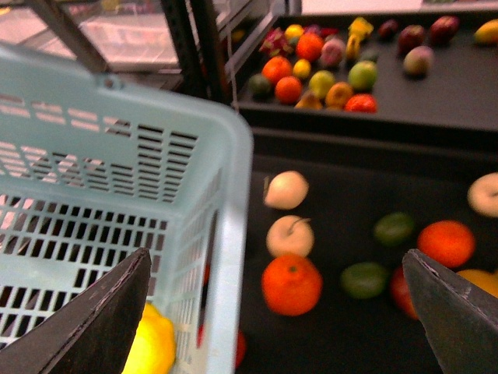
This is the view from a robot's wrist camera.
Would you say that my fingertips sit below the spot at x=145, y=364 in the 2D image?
no
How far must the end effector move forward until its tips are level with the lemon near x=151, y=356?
9.1 cm
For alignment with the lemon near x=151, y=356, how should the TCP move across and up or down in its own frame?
9.8 cm to the left and 20.2 cm down
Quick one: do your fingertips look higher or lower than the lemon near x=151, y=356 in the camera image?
higher
